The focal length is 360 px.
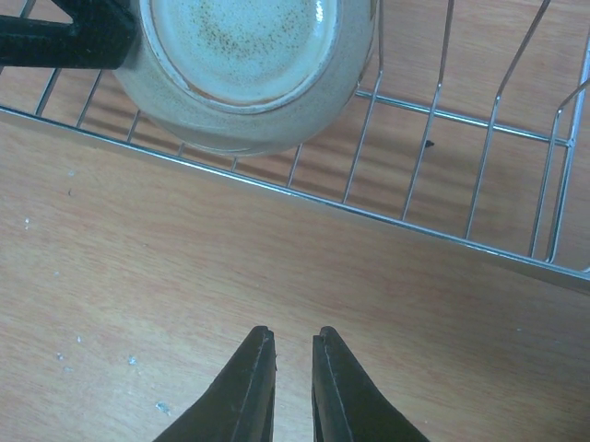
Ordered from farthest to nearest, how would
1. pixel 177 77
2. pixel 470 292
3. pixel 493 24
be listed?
pixel 493 24 > pixel 470 292 > pixel 177 77

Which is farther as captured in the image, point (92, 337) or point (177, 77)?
point (92, 337)

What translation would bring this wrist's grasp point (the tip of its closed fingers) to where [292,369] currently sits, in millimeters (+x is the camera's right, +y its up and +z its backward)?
(0, -46, -95)

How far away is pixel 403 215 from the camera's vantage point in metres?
0.201

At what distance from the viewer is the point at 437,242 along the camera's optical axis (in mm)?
197

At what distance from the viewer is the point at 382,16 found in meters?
0.215

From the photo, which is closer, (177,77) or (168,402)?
(177,77)

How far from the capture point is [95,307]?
0.204 meters

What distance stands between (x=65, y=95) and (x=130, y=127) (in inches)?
2.04

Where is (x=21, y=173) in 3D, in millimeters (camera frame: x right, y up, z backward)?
(-169, 28, -223)

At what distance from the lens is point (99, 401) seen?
0.195 metres

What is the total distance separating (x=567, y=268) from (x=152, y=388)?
228 millimetres

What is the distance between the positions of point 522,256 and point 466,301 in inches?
1.46

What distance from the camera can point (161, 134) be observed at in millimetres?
222

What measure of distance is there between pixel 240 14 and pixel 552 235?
0.629ft

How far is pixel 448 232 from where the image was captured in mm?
198

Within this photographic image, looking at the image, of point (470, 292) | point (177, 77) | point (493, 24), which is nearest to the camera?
point (177, 77)

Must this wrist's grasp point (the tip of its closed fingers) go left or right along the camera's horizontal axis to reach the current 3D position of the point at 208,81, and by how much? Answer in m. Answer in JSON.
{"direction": "left", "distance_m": 0.027}

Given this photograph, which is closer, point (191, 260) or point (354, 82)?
point (354, 82)

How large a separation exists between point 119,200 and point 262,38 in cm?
14.8

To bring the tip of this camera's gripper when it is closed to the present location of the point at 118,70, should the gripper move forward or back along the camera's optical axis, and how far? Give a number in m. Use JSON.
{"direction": "forward", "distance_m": 0.020}

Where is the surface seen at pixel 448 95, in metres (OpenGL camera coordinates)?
(0.092, 0.073, -0.213)

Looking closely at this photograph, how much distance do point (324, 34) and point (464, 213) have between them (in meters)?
0.135

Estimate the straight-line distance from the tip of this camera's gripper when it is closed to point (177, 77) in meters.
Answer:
0.087

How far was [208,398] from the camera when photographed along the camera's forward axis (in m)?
0.059

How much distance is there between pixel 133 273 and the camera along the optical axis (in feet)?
0.677

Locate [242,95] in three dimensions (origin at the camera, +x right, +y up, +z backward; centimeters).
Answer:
(-1.5, 3.9, -11.3)
